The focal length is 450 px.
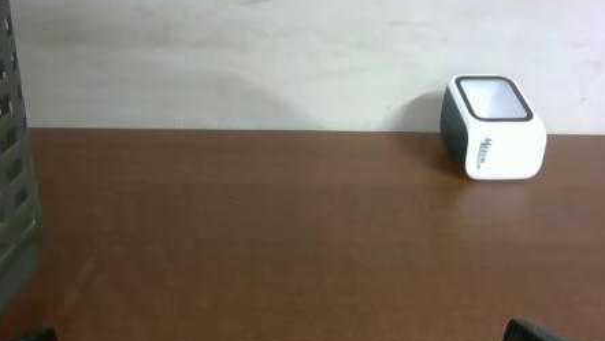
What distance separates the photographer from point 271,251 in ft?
1.281

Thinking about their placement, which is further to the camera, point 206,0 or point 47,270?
point 206,0

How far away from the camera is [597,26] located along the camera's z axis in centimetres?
58.7

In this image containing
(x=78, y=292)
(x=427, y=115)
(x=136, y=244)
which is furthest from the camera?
(x=427, y=115)

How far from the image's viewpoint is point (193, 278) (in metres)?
0.356

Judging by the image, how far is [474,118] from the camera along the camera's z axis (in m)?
0.511

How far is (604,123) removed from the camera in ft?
2.105

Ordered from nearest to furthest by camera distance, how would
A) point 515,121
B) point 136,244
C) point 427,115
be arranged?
point 136,244, point 515,121, point 427,115

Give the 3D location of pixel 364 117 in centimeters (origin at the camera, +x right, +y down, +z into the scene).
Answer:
(8.6, -7.4, 63.1)

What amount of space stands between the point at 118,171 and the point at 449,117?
407mm

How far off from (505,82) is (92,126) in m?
0.558

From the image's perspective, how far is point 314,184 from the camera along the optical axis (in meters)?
0.498

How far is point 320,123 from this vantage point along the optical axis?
0.634 meters

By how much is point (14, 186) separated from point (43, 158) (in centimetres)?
26.0

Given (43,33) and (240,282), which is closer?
(240,282)

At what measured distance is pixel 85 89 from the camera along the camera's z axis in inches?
23.88

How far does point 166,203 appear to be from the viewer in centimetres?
45.4

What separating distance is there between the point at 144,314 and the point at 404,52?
454 millimetres

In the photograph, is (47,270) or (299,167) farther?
(299,167)

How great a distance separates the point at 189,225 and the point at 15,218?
14.8 centimetres

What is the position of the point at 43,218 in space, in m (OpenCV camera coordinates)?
(-0.255, 0.047, 0.422)

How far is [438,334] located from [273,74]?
1.325ft

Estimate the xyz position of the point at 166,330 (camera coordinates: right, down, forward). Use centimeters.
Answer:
(-9.7, 11.4, 30.7)
